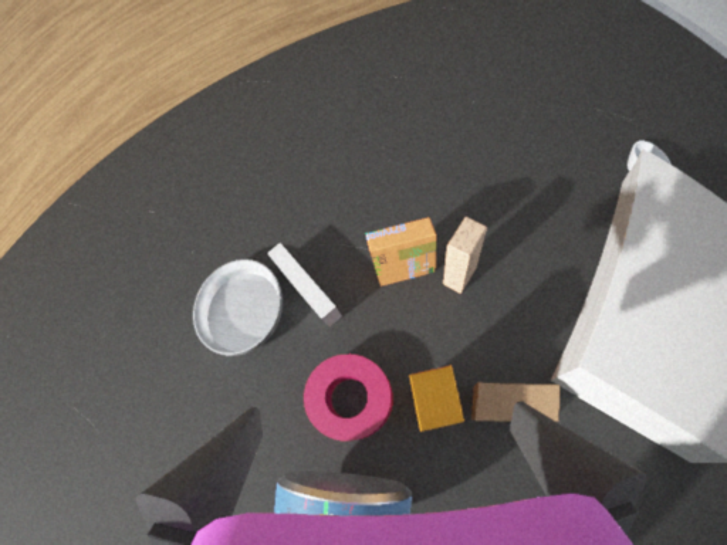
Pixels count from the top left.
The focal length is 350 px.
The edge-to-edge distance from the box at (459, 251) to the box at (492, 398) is 3.0 in.
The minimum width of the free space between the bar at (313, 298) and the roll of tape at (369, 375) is 1.2 in.
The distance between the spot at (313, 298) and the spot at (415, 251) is 3.4 in.
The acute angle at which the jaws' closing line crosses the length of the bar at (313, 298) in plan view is 50 deg.
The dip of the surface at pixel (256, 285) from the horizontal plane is 0 deg.
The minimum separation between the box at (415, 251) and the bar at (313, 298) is 1.6 in.
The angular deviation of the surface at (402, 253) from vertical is 0 deg.
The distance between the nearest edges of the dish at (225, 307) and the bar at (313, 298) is 0.3 in.
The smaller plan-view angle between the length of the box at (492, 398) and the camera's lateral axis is 8 deg.
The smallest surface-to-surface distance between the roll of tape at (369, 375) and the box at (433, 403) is 0.6 in.
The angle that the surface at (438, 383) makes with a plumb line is 90 deg.
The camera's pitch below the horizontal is 63 deg.
